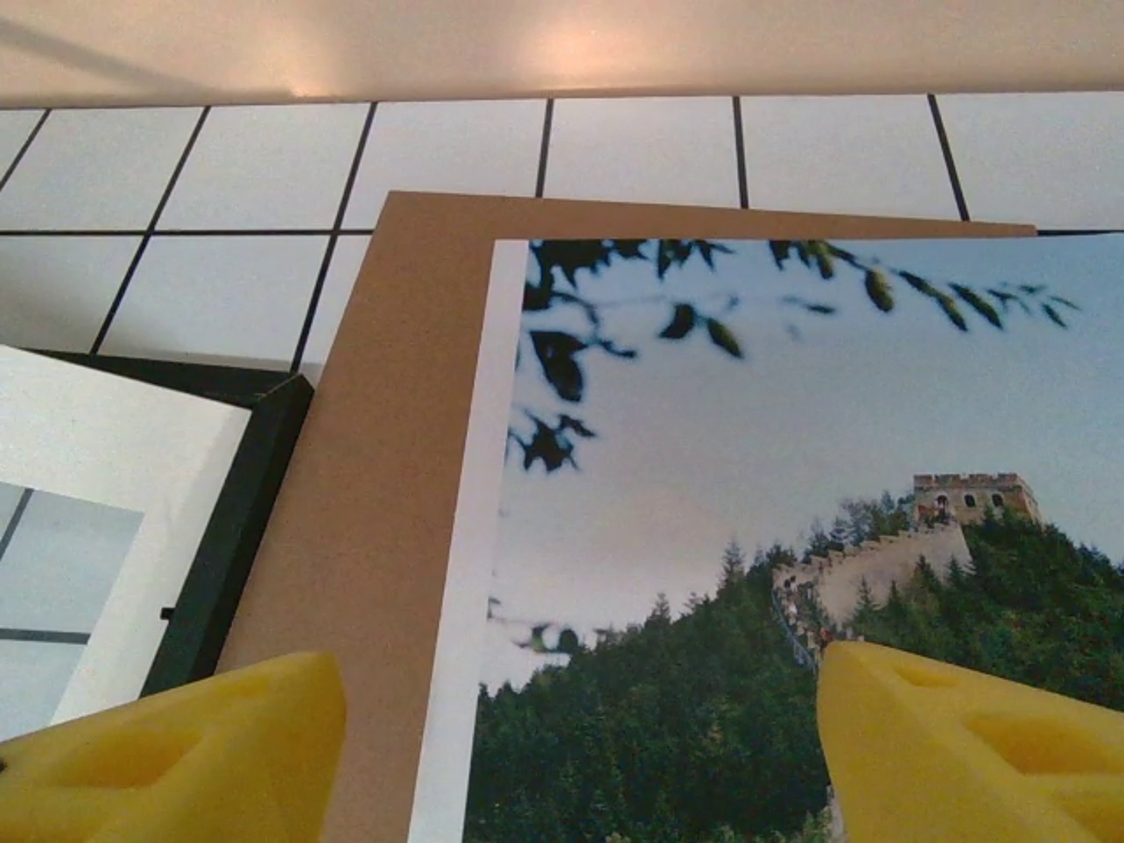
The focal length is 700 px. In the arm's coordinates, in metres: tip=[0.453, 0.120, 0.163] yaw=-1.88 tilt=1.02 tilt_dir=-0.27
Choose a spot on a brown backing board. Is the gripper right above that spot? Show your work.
Brown backing board: at (345, 583)
Spot straight below the gripper: (605, 781)
Gap right in the image ≈ -0.094 m
Gap up in the image ≈ 0.067 m
Image right, in the arm's axes = (cos(yaw), sin(yaw)) = (cos(-1.88), sin(-1.88)) = (-0.304, -0.953)
Image up, in the arm's axes = (-sin(yaw), cos(yaw)) = (0.953, -0.304)
Move = gap right × image right + gap up × image up = -0.094 × (-0.304, -0.953) + 0.067 × (0.953, -0.304) = (0.092, 0.069) m
Goal = tip + move = (0.453, 0.120) + (0.092, 0.069) = (0.545, 0.189) m
Distance to move = √(0.092² + 0.069²) = 0.115 m
Lined up (within 0.02 m)? 0.115 ≥ 0.02, so no
